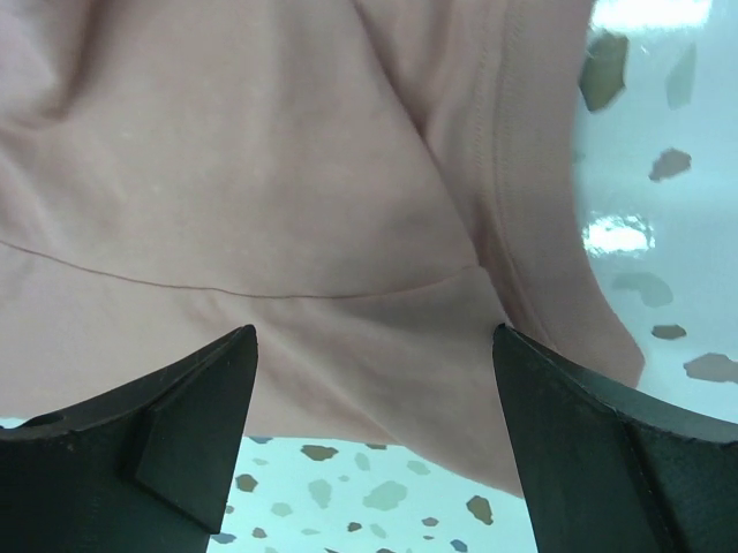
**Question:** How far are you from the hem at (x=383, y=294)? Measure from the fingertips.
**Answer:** Approx. 1 in.

